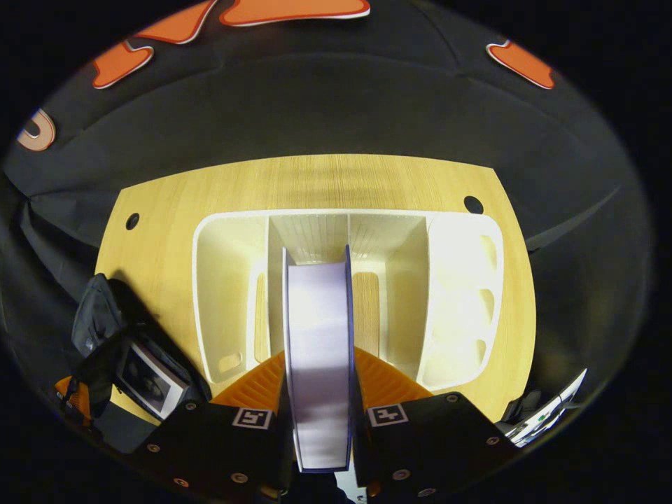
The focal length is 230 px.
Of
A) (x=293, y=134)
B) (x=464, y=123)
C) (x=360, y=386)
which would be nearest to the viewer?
(x=360, y=386)

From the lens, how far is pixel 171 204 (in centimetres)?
41.0

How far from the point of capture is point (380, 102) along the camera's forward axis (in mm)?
249

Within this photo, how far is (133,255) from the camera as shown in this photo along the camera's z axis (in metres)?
0.37

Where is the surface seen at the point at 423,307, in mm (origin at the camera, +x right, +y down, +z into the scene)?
(90, 63, 211)

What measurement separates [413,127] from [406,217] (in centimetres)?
22.6

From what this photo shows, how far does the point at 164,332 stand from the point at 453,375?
485 mm

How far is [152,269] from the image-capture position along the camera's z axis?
361 mm

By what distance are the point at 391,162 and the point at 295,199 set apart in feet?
0.70

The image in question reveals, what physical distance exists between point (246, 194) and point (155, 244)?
249 mm

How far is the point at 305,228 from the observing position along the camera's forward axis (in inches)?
9.09

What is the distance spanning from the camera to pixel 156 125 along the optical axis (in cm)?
22.5

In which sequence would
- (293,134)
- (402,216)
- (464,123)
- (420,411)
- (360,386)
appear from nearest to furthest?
(420,411) < (360,386) < (402,216) < (464,123) < (293,134)

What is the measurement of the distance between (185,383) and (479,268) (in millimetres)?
485

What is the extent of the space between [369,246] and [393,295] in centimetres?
9.6

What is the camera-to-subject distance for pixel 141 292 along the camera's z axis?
345 mm

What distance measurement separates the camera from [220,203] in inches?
15.85

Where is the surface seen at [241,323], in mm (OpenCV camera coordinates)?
(-146, 127, 314)

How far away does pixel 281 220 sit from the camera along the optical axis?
0.21 meters

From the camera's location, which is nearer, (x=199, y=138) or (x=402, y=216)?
(x=402, y=216)

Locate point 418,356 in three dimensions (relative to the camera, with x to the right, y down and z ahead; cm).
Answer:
(8.7, 11.8, 19.4)

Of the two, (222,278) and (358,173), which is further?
(358,173)

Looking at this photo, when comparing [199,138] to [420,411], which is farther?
[199,138]
